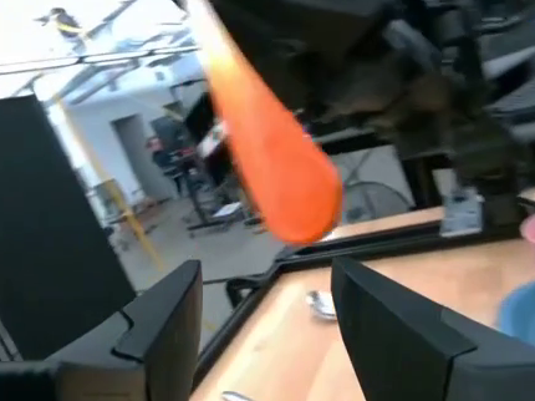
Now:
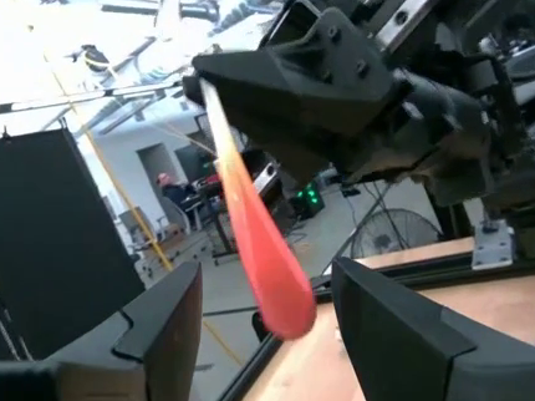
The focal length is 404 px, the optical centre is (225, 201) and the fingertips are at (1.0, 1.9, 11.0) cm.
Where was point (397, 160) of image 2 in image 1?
[370, 100]
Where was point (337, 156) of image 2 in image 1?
[316, 85]
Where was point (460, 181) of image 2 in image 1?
[422, 134]
